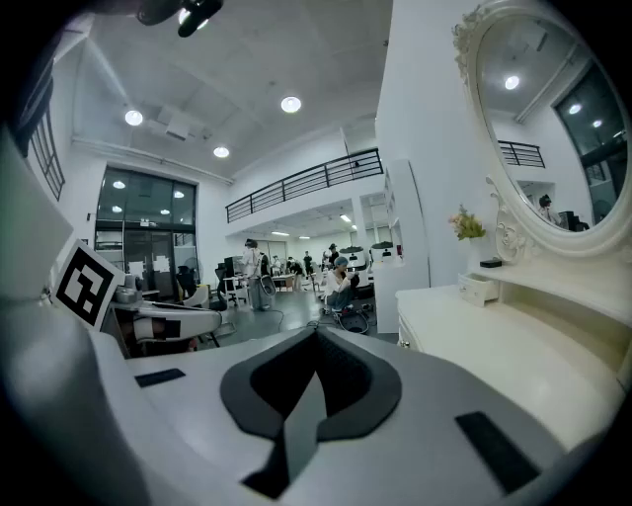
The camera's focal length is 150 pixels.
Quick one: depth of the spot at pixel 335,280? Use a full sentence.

The camera is separated from the spot at pixel 335,280 by 7.5 ft.

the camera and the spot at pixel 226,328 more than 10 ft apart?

no

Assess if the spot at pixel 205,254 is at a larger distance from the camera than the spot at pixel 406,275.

yes

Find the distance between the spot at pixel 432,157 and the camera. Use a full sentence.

In this image, the depth of the spot at pixel 432,157 is roughly 2.6 ft.

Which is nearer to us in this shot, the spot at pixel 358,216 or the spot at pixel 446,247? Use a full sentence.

Between the spot at pixel 446,247 and the spot at pixel 358,216, the nearer to the camera turns out to be the spot at pixel 446,247.

